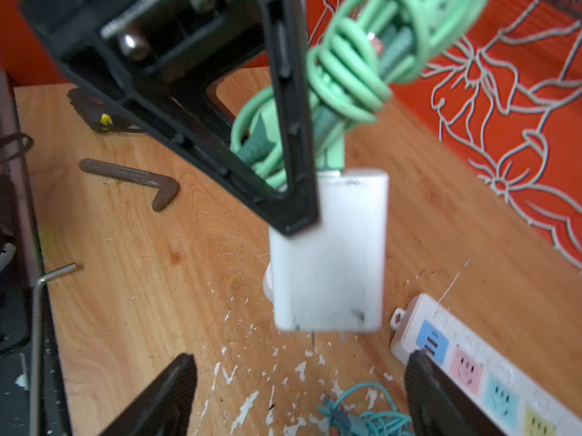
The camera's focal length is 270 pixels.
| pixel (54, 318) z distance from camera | 269 millimetres. |
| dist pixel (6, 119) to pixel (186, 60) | 481 millimetres. |
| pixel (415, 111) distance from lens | 661 millimetres. |
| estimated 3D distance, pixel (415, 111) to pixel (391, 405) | 611 millimetres. |
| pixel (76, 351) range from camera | 259 millimetres. |
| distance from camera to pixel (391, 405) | 289 millimetres. |
